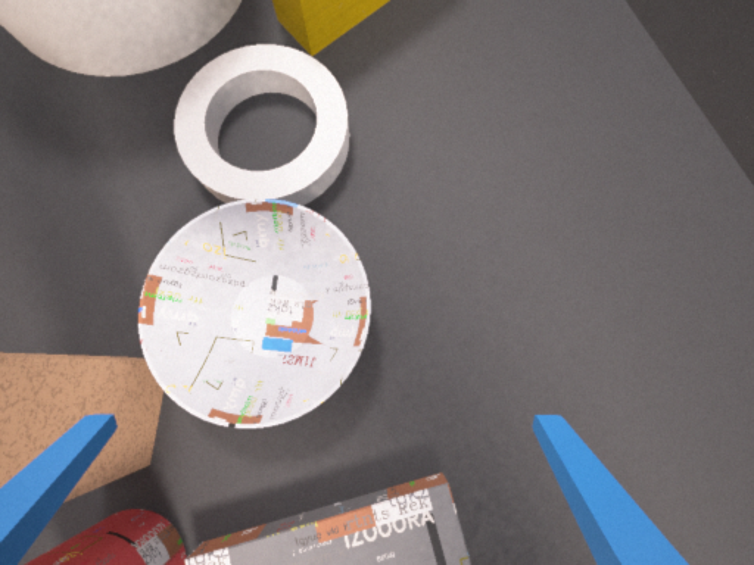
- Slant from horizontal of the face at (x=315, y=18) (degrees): 90
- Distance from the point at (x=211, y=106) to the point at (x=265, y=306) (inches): 5.6
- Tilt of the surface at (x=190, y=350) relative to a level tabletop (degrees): 48
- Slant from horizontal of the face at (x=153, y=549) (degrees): 90
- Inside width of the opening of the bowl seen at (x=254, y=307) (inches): 4.9
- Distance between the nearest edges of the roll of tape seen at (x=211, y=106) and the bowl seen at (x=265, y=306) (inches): 0.8
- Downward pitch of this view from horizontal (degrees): 79
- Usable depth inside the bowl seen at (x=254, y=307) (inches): 1.6
